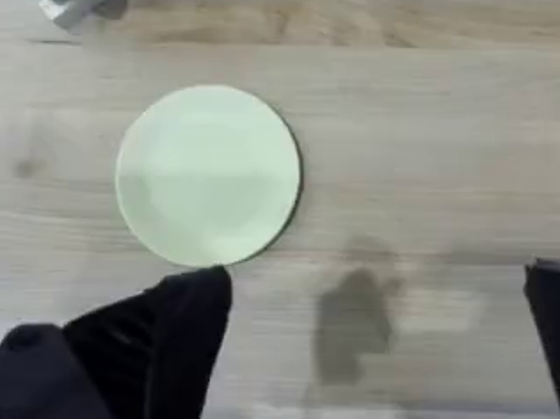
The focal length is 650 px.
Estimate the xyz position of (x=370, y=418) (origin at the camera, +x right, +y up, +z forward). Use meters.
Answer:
(0.054, -0.126, 0.383)

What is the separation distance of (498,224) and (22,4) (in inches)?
13.44

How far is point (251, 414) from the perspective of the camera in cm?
39.7

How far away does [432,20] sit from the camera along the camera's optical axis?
409 millimetres

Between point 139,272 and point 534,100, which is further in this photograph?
point 139,272

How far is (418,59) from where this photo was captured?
1.337 ft

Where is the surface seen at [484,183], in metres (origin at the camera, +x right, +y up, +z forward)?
(0.126, 0.016, 0.389)

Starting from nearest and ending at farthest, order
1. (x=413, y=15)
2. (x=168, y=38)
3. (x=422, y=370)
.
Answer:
(x=422, y=370), (x=413, y=15), (x=168, y=38)

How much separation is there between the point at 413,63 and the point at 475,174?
0.269 feet

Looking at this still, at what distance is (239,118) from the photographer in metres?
0.416

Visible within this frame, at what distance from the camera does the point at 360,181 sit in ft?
1.325

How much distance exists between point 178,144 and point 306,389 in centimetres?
17.2

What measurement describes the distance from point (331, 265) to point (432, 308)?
0.067 m

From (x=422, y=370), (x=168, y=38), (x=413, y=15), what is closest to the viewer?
(x=422, y=370)

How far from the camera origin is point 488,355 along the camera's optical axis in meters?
0.376

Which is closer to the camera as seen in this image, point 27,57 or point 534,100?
point 534,100

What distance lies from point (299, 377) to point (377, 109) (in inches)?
6.83

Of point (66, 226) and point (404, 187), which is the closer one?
point (404, 187)

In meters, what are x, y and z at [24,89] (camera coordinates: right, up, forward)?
(-0.163, 0.077, 0.452)

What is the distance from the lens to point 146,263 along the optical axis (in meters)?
0.421

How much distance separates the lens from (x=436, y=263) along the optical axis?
38.8cm

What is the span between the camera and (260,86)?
42.4 cm

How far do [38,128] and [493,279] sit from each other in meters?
0.305
